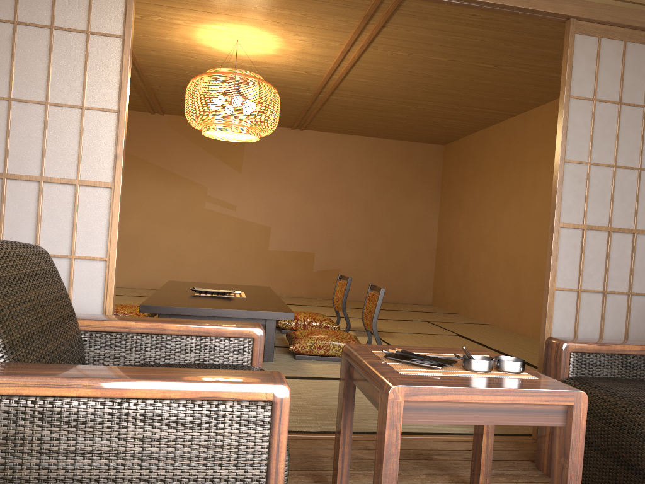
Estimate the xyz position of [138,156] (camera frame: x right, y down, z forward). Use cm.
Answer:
(-260, -136, 789)

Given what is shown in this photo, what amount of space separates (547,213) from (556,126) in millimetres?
894

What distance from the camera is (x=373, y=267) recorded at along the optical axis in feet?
28.0

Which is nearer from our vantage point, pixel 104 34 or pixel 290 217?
pixel 104 34

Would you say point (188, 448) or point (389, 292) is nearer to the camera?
point (188, 448)

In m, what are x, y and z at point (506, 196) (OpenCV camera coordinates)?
(2.19, -0.68, 6.66)

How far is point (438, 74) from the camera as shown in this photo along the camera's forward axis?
5265 millimetres

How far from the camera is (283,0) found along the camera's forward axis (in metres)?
3.90

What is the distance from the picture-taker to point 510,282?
6.42 meters

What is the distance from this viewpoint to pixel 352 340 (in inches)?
160

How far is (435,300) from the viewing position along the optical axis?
339 inches

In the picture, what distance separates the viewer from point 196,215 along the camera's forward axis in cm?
806

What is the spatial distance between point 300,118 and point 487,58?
10.5ft

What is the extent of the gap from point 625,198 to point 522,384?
2.63 meters

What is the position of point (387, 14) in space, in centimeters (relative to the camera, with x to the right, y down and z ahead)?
(46, -168, 394)

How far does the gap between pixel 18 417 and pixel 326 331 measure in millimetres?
3267

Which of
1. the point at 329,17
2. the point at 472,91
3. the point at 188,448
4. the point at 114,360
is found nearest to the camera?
the point at 188,448

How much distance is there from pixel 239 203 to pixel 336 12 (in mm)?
4455

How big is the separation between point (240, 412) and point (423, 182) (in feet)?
25.6

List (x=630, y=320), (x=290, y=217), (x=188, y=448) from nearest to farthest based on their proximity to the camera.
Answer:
(x=188, y=448) < (x=630, y=320) < (x=290, y=217)

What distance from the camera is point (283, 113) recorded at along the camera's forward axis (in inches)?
290

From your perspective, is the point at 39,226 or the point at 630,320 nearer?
the point at 39,226

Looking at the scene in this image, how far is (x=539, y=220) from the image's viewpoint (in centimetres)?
592
